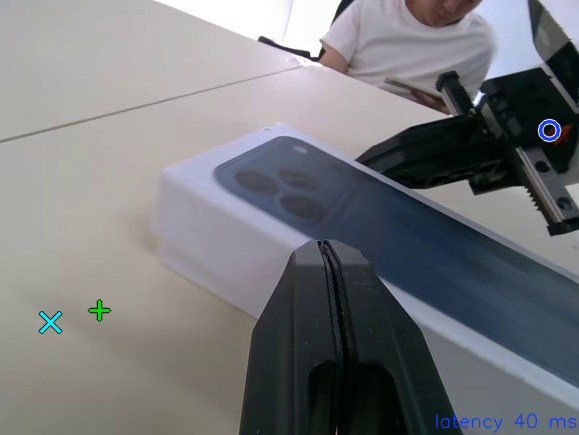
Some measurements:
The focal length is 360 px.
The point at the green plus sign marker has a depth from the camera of 0.117 m.
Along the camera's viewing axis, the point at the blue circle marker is 0.162 m out.
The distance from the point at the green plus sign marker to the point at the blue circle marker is 0.201 m.
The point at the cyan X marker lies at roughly 0.110 m from the camera.
